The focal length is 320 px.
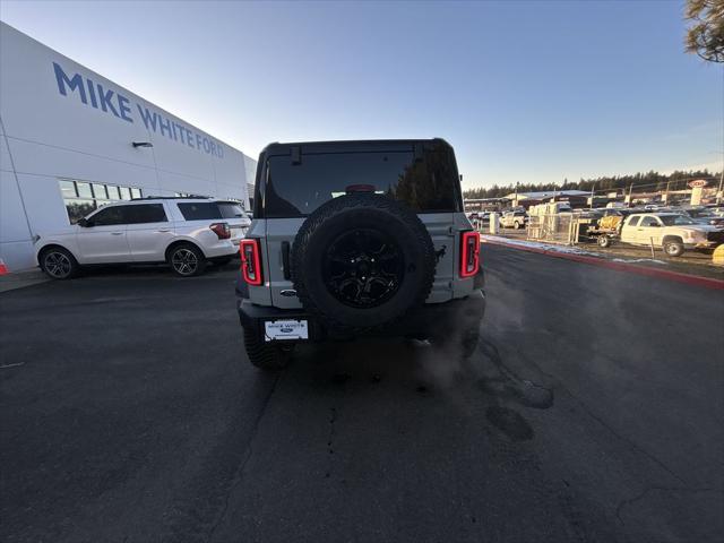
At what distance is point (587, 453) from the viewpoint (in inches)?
86.2

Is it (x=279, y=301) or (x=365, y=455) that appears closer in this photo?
(x=365, y=455)

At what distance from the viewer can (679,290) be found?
6594 millimetres

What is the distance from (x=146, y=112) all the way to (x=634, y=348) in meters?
19.7

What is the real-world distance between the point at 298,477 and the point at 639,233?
1606 centimetres

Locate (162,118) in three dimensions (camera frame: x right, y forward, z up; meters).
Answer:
(-10.44, 16.50, 8.01)

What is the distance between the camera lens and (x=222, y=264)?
924cm

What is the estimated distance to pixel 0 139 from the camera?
883 cm

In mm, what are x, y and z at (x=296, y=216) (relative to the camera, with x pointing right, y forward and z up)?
(-579, 2812, 489)

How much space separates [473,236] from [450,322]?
0.82 metres

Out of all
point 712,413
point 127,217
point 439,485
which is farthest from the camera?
point 127,217

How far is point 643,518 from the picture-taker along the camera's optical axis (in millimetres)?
1703

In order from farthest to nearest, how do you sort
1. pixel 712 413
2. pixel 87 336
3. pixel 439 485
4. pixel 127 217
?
pixel 127 217 → pixel 87 336 → pixel 712 413 → pixel 439 485

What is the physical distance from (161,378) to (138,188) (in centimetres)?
1419

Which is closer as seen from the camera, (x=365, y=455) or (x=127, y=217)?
(x=365, y=455)

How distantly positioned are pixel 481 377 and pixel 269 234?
2.46 meters

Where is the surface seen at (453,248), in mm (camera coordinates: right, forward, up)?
(818, 2836, 208)

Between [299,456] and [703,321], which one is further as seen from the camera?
[703,321]

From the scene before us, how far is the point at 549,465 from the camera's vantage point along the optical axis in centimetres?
208

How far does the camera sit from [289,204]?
9.37ft

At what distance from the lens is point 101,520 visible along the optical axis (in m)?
1.77

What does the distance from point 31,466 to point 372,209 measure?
296 centimetres

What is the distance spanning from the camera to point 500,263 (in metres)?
10.7
